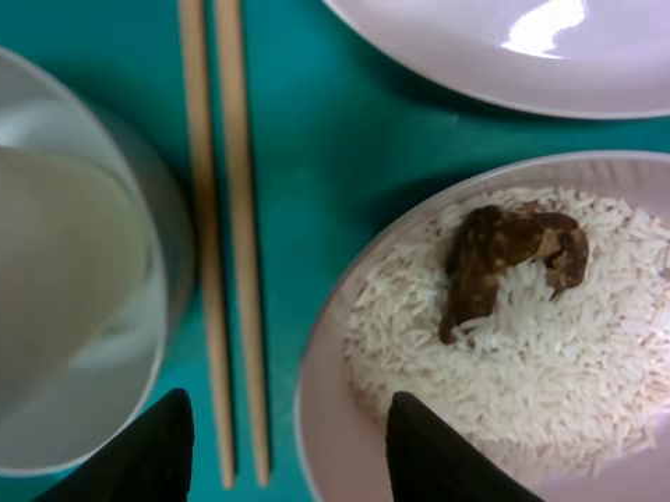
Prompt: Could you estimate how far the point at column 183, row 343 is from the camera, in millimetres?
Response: Close to 162 mm.

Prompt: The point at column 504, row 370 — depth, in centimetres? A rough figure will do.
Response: Roughly 13 cm.

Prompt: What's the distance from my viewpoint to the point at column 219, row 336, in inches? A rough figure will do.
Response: Close to 6 in.

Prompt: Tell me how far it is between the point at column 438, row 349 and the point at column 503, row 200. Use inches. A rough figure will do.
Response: Around 2 in.

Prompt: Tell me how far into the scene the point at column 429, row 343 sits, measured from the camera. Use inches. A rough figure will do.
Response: The depth is 5 in.

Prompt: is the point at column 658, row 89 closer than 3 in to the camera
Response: no

